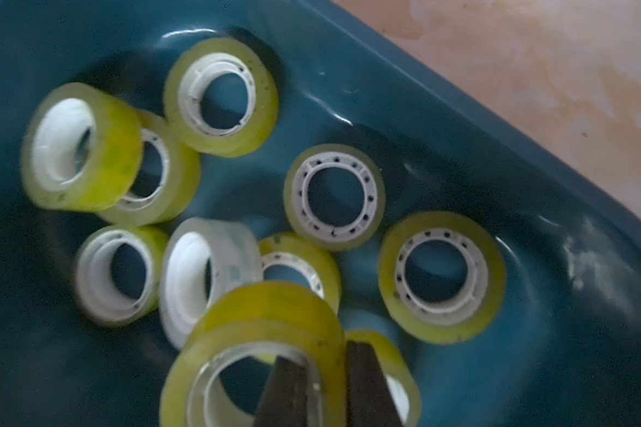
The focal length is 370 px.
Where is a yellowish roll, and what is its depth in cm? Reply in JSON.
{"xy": [91, 115], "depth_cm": 14.5}
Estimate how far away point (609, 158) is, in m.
0.163
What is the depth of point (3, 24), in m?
0.129
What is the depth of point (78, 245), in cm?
18.0
